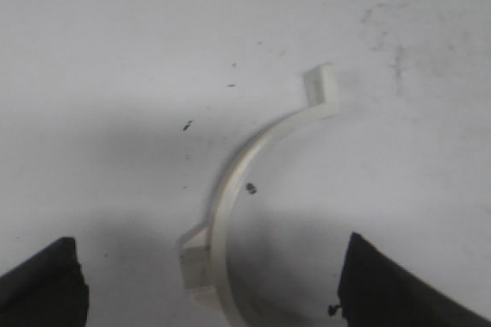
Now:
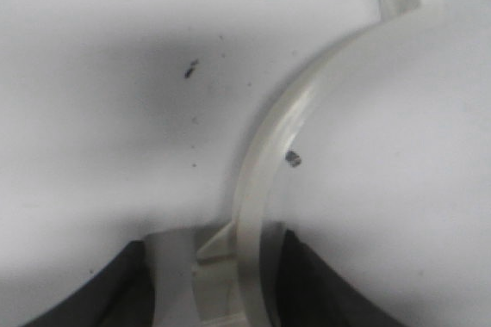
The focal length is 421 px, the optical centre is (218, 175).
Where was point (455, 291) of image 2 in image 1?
hidden
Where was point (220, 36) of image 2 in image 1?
[208, 107]
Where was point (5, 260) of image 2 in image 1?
[48, 244]
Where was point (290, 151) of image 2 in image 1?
[249, 184]
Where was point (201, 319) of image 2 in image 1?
[181, 295]
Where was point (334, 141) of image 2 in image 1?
[277, 179]
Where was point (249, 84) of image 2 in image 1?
[224, 138]
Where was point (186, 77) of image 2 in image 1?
[184, 130]
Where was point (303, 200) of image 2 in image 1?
[256, 216]
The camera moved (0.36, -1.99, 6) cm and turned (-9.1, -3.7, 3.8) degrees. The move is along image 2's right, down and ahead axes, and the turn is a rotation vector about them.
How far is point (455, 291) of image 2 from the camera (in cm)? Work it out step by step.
Same point in image 1: hidden, so can't triangulate
Estimated depth ≈ 13.0 cm
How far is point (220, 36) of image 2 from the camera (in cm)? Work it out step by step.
Same point in image 1: (208, 107)
Lens distortion: small
Corrected for the turn = (208, 107) rotated by (9.1, 3.7, -3.8) degrees = (228, 36)
Shift in x = 228 - 220 = 8 px, too small to triangulate
Estimated depth ≈ 11.6 cm
